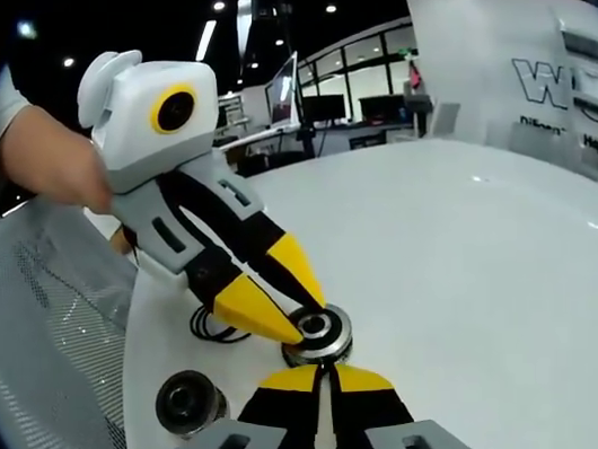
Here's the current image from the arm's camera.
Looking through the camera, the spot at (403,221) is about 10.3 in away.
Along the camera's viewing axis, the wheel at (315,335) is 4.7 in out.
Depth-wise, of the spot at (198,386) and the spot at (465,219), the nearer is the spot at (198,386).
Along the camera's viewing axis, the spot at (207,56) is 112.7 in out.
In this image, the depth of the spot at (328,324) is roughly 4.9 in.
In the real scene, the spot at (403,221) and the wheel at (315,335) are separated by 7.6 in, point to point.
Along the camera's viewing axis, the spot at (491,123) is 61.1 in out.
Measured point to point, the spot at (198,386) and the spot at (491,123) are 101.0 in apart.
